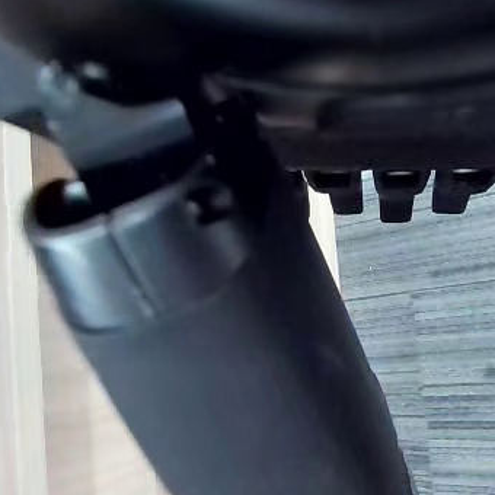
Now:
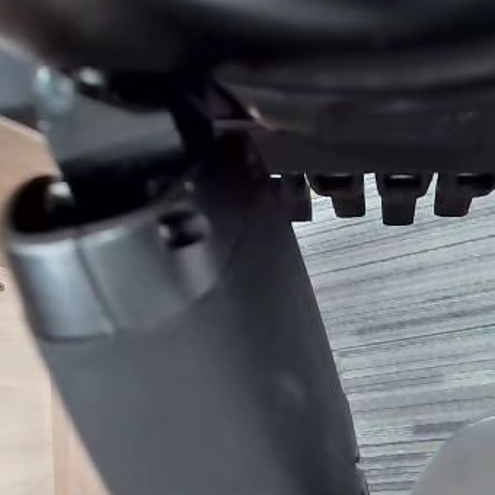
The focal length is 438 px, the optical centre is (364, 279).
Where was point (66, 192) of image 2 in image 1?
on the gripper
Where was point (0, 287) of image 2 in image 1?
hidden
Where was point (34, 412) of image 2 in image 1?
hidden
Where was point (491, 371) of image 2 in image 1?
out of view
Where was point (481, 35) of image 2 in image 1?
on the gripper
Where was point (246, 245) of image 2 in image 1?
on the gripper
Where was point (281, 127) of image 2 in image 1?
on the gripper
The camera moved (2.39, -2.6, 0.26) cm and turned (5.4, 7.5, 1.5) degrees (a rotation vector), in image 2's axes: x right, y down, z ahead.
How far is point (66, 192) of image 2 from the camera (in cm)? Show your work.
Match in image 1: it moves with the camera, so can't triangulate
Depth ≈ 5.6 cm
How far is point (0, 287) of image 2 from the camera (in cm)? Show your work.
Match in image 1: hidden, so can't triangulate
Depth ≈ 65.2 cm
